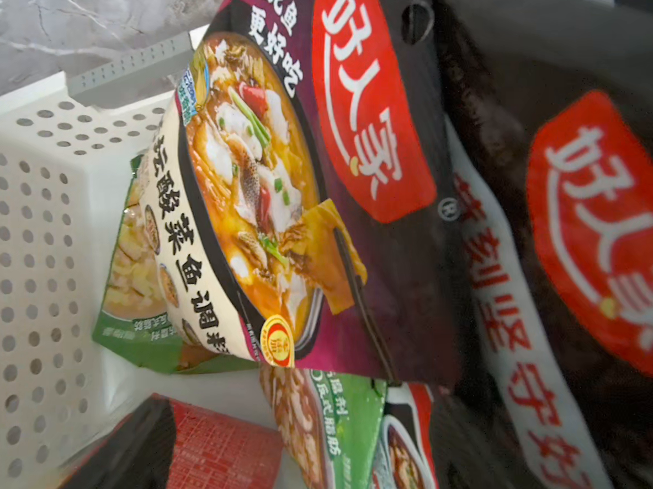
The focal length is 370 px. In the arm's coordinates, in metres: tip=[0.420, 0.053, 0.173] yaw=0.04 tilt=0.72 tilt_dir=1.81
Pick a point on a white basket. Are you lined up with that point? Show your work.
White basket: at (54, 149)
Where the gripper would land if lowered straight down: (325, 380)
Error right in the picture ≈ -0.198 m
Error up in the picture ≈ 0.123 m
Picture right, in the arm's axes = (cos(yaw), sin(yaw)) = (cos(0.04), sin(0.04)) = (0.999, 0.040)
Picture up, in the arm's axes = (-sin(yaw), cos(yaw)) = (-0.040, 0.999)
Move = error right × picture right + error up × picture up = -0.198 × (0.999, 0.040) + 0.123 × (-0.040, 0.999) = (-0.203, 0.115) m
New position = tip + move = (0.420, 0.053) + (-0.203, 0.115) = (0.217, 0.168) m
Length of the move = √((-0.203)² + 0.115²) = 0.233 m
Lined up (within 0.02 m)? 0.233 ≥ 0.02, so no
